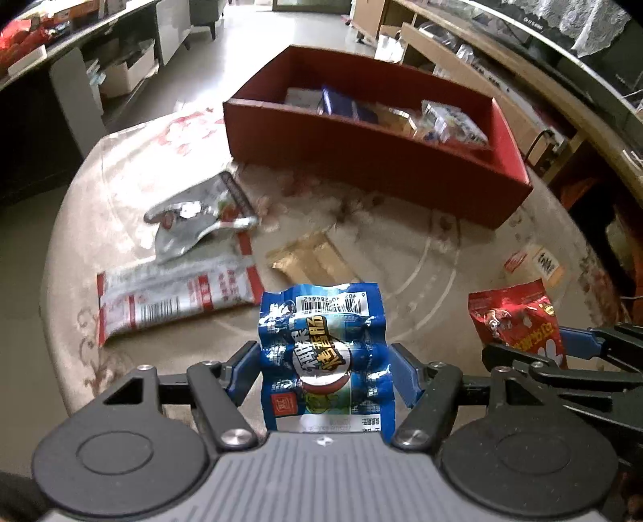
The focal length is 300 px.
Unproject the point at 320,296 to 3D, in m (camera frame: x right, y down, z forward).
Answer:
(-0.002, 0.009, 0.155)

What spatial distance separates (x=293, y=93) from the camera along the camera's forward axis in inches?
12.64

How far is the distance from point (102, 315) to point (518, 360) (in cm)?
27.8

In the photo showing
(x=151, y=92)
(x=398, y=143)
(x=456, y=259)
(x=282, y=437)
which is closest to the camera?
(x=282, y=437)

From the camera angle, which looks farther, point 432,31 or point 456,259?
point 432,31

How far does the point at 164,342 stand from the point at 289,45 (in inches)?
14.55

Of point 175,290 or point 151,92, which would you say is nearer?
point 175,290

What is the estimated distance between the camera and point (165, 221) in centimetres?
21.3

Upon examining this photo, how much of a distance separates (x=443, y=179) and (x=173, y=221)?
0.751 ft

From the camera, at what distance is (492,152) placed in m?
0.291

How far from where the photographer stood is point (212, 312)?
0.202 m

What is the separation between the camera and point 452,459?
4.9 centimetres

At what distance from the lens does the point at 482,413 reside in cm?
18.8

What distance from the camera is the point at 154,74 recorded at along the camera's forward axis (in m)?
0.687

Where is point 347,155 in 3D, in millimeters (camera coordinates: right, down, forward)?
(20, -106, 242)

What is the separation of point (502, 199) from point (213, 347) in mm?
273

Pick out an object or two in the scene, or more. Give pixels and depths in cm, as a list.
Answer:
- open red rectangular cardboard box [378, 169]: 24.8 cm
- crumpled silver pouch [197, 217]: 21.9 cm
- beige flowered cloth [402, 257]: 24.4 cm
- crinkled blue plastic sausage packet [324, 357]: 13.9 cm
- flat gold foil wrapper [312, 261]: 21.9 cm
- long red-and-white sachet [177, 295]: 19.4 cm

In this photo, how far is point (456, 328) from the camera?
0.720 feet
